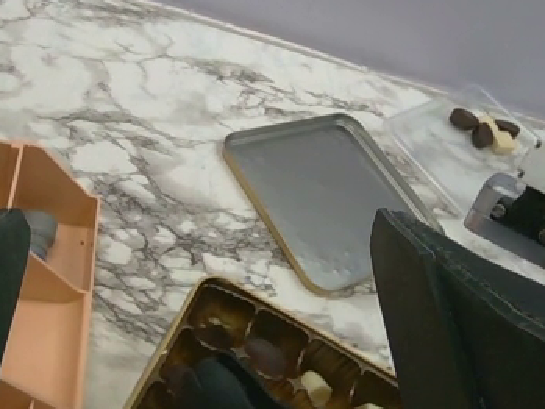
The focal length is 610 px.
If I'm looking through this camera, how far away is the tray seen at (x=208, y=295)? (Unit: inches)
17.6
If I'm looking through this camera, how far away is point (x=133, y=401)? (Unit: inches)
14.5
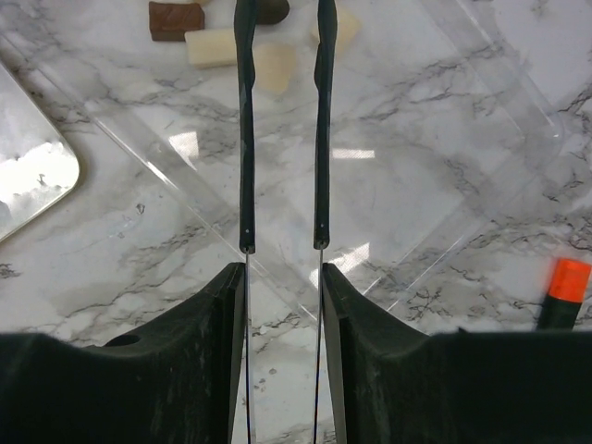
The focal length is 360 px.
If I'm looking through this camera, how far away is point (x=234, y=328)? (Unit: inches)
4.5
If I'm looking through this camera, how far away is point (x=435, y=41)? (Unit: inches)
10.6
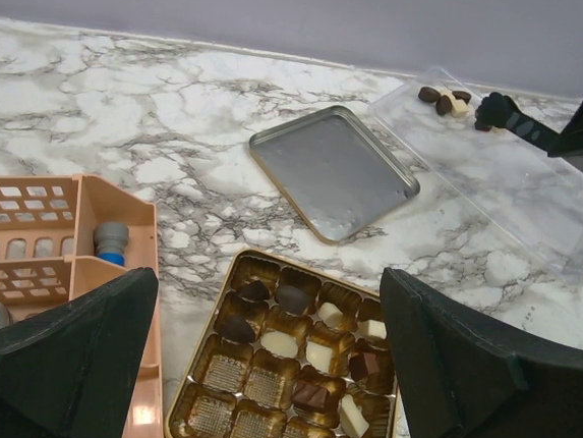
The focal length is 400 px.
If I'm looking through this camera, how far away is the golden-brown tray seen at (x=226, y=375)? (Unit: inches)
14.2
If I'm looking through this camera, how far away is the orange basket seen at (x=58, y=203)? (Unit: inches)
14.6
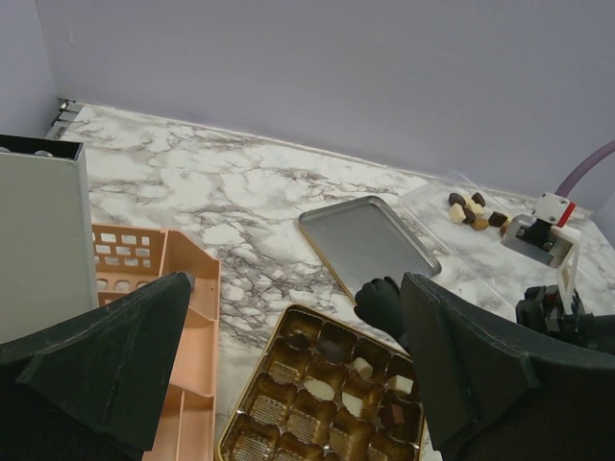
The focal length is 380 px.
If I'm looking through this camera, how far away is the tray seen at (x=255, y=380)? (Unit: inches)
14.4
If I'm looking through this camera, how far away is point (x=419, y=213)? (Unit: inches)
27.9
